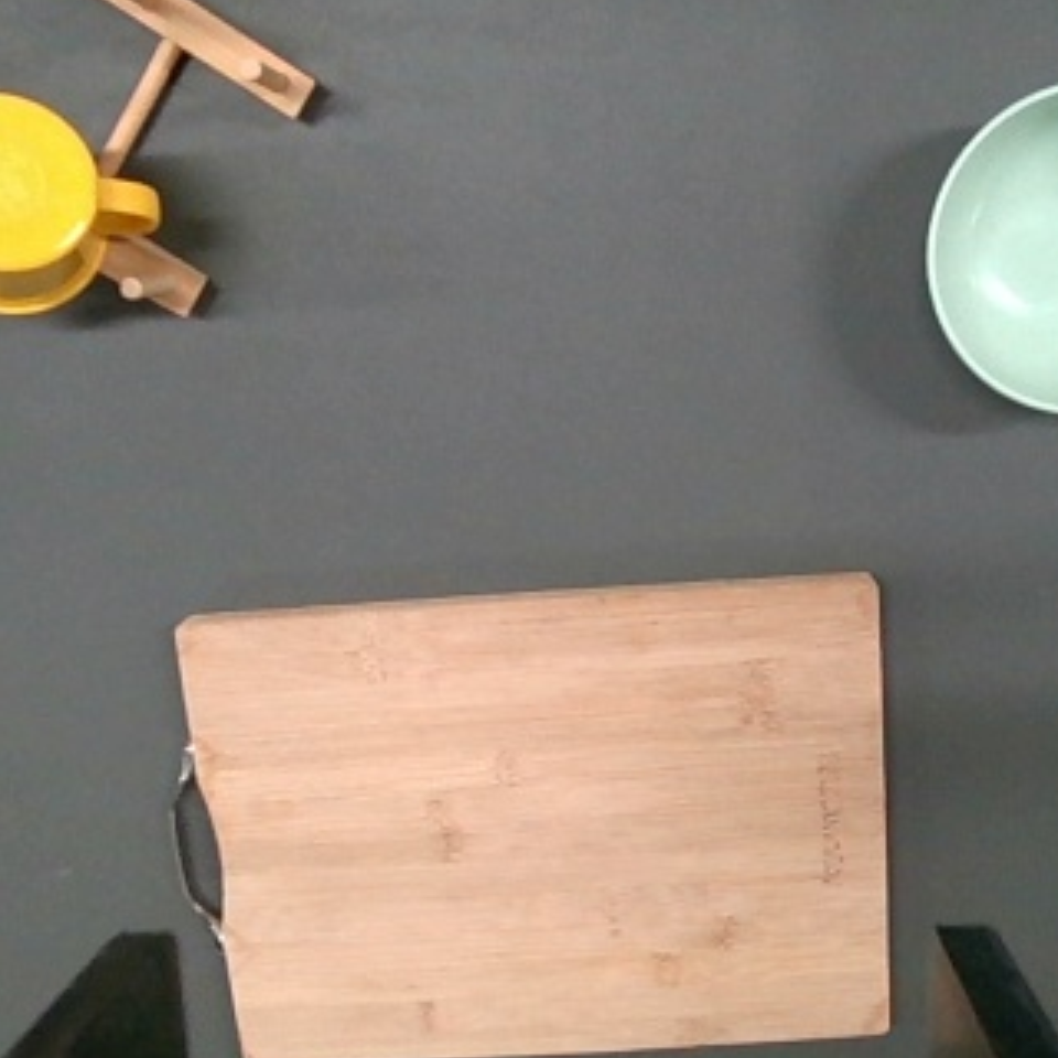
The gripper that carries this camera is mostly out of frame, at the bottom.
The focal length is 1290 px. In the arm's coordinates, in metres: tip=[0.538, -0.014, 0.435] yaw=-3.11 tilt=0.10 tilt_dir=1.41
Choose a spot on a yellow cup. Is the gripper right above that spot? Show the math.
Yellow cup: pixel (11, 213)
Going straight down, the gripper lands at: (637, 482)
Gap right in the image ≈ -0.226 m
Gap up in the image ≈ 0.121 m
Image right, in the arm's axes = (cos(yaw), sin(yaw)) = (cos(-3.11), sin(-3.11)) = (-1.000, -0.032)
Image up, in the arm's axes = (-sin(yaw), cos(yaw)) = (0.032, -1.000)
Move = gap right * image right + gap up * image up = -0.226 * (-1.000, -0.032) + 0.121 * (0.032, -1.000) = (0.230, -0.114) m
Target = tip + move = (0.538, -0.014) + (0.230, -0.114) = (0.768, -0.128) m
Length of the move = sqrt(0.230^2 + (-0.114)^2) = 0.257 m
Lined up (within 0.02 m)? 0.257 >= 0.02, so no
